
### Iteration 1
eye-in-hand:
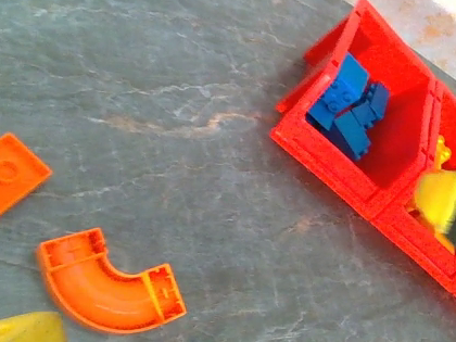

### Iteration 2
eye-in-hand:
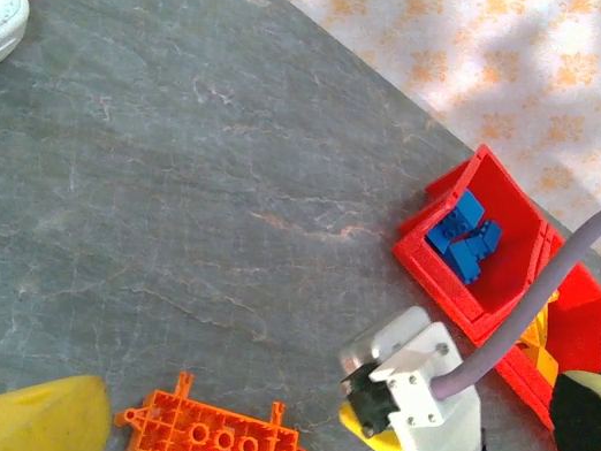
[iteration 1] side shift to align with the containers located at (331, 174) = 0.05 metres to the right
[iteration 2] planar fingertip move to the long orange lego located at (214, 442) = 0.06 metres to the left / 0.15 metres down
